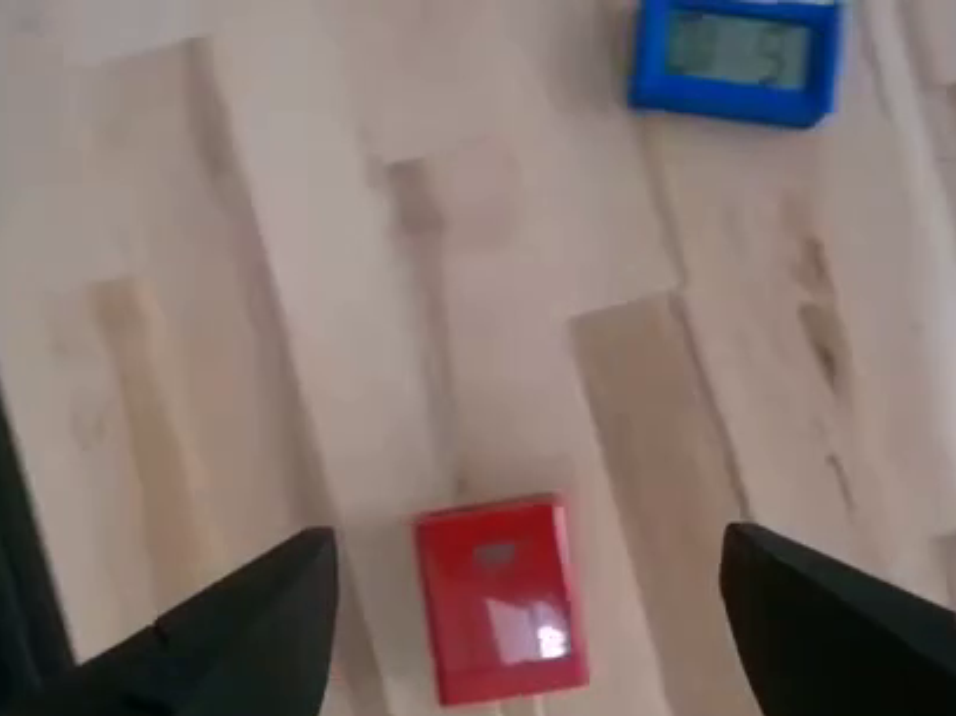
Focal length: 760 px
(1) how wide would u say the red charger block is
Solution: 4.2 centimeters
